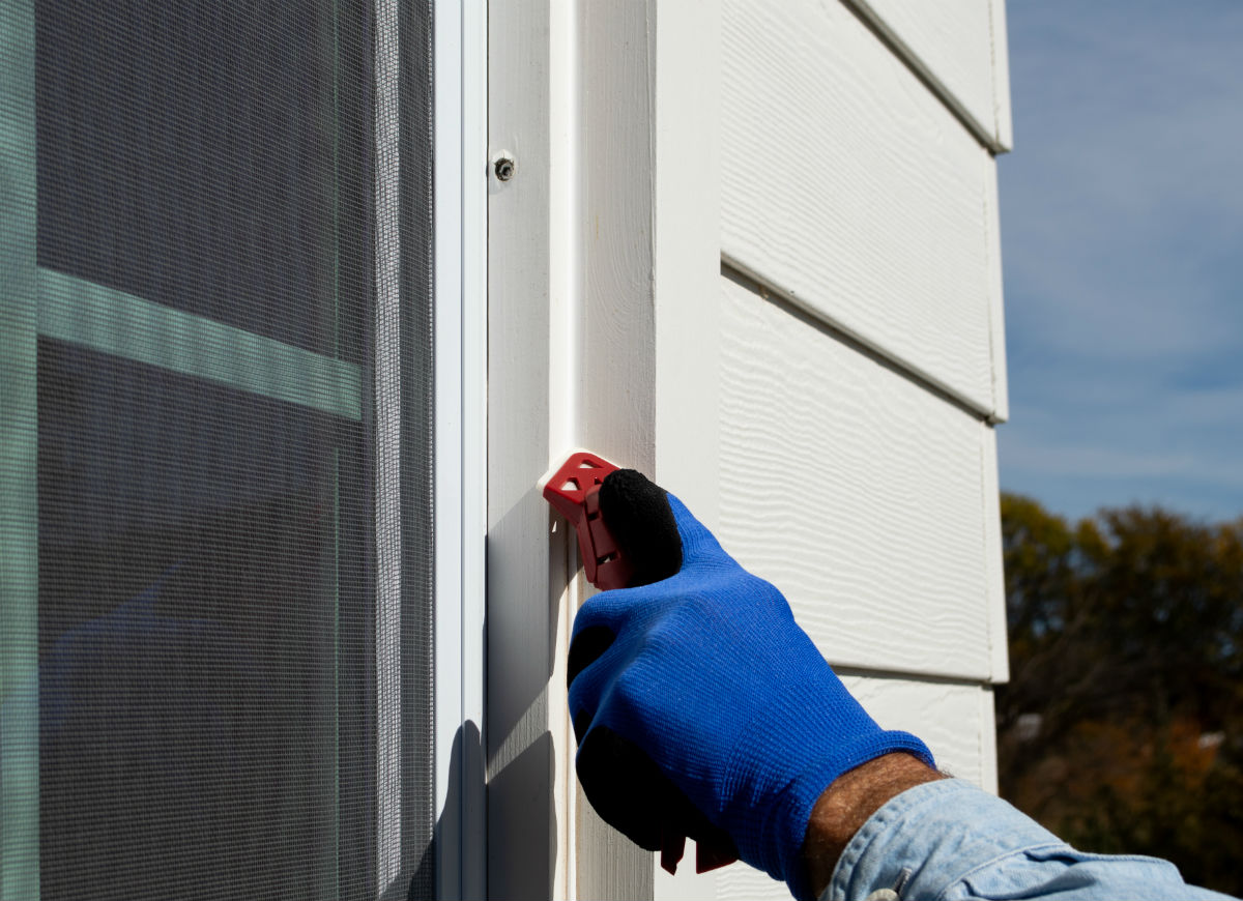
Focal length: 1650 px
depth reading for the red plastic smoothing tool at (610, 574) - 59.5 cm
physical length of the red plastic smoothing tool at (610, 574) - 15.5 cm
